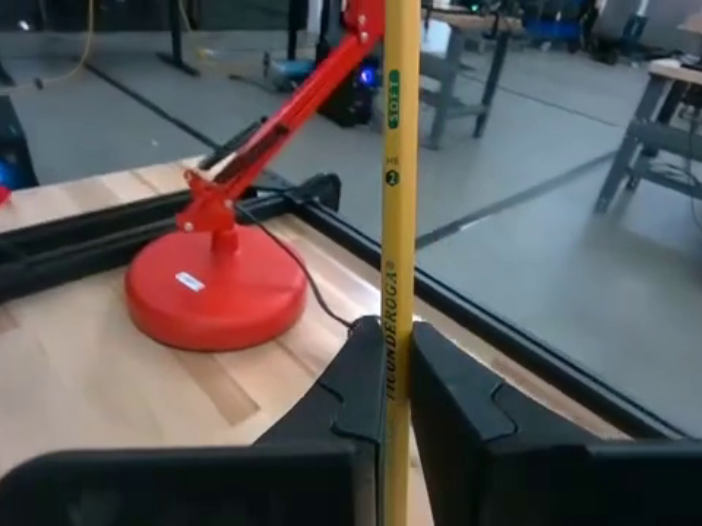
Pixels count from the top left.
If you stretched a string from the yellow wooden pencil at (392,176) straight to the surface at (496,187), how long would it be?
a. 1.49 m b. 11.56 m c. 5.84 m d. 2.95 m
d
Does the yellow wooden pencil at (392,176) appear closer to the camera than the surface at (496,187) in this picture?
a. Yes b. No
a
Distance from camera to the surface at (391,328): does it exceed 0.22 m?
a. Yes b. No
b
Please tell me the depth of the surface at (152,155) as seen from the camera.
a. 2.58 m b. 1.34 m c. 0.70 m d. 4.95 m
a
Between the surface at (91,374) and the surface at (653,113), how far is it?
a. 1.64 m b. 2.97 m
b
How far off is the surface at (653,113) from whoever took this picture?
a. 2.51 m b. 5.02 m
a
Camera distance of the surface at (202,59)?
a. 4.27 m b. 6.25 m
a
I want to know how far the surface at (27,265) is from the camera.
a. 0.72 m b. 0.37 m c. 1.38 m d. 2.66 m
b
